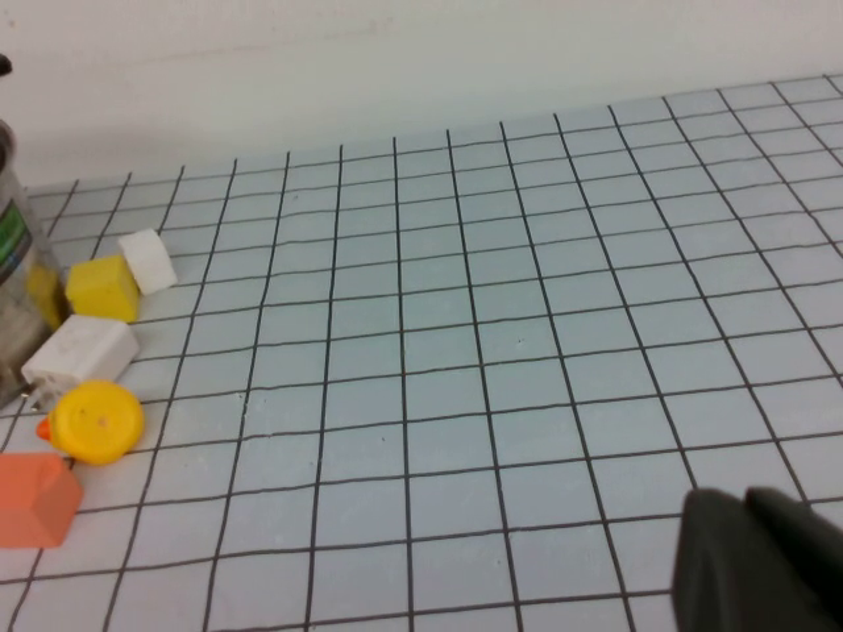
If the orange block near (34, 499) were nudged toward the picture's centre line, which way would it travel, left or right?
right
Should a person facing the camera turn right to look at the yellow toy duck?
yes
